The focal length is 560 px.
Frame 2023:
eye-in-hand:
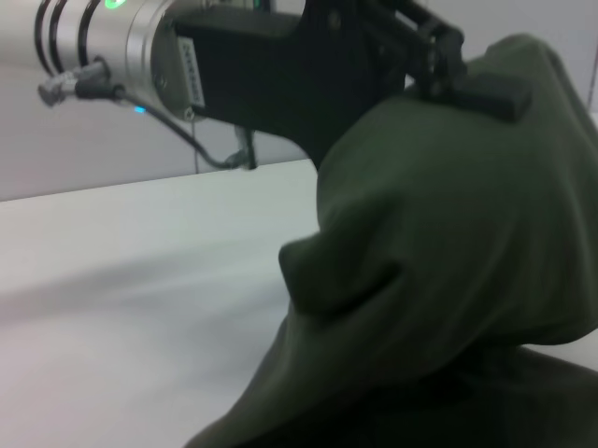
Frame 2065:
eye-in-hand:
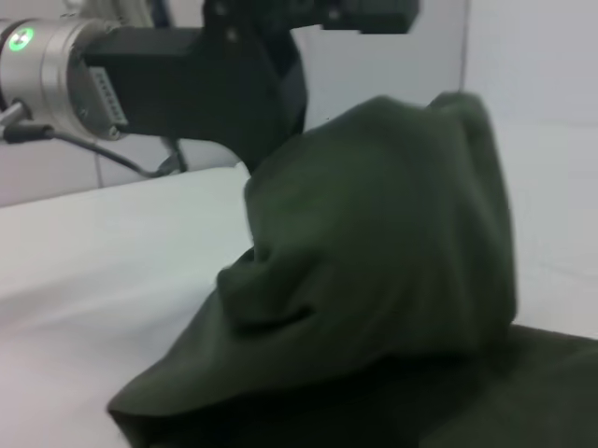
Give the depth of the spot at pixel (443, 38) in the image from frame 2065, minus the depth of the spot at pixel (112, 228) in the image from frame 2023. 559 millimetres
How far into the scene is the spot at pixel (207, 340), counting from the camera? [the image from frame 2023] 402 millimetres
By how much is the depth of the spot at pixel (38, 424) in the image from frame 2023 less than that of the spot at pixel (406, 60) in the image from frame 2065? 806 millimetres
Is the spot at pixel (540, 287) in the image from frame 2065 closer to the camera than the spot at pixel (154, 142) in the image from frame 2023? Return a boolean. true
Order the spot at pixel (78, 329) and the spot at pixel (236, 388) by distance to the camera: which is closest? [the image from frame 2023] the spot at pixel (236, 388)
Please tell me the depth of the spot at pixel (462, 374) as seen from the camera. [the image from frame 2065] 340 millimetres
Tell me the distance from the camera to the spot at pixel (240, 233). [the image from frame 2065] 625 millimetres
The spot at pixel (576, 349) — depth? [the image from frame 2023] 374 millimetres
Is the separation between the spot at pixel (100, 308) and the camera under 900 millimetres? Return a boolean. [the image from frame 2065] true
